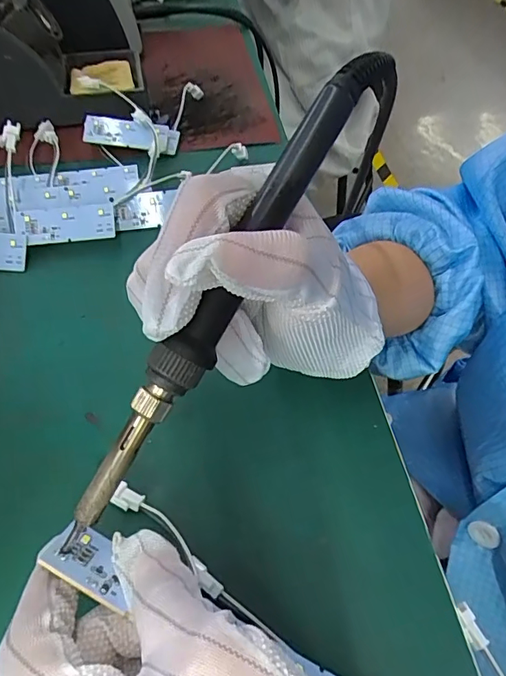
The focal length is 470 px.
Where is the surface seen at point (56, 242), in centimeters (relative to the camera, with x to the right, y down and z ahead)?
(-13.1, -6.4, 31.3)

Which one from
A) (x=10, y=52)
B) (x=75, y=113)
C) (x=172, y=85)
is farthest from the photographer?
(x=172, y=85)

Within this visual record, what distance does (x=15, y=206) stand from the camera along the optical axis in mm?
321

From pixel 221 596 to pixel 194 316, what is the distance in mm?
125

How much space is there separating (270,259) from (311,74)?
0.845m

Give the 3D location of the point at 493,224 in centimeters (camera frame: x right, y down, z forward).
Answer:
(14.7, -7.0, 28.8)

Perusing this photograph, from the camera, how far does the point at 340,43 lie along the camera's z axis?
84.0 centimetres

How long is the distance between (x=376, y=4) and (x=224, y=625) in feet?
3.286

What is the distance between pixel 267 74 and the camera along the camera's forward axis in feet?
1.864

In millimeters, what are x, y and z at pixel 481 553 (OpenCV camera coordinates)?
(153, 144, 314)

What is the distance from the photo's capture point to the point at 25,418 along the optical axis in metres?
0.253

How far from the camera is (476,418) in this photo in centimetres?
32.5

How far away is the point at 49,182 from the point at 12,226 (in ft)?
0.155

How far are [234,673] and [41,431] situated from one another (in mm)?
171

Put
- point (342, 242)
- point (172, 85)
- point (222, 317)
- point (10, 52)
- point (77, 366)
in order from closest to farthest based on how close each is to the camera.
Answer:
1. point (222, 317)
2. point (77, 366)
3. point (342, 242)
4. point (10, 52)
5. point (172, 85)

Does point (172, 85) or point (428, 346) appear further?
point (172, 85)

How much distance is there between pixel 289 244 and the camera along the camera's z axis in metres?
0.150

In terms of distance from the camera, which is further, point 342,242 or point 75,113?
point 75,113

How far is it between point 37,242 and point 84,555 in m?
0.219

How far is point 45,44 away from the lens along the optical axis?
40.3 centimetres

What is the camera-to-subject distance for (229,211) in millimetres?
155

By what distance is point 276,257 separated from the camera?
14.6cm
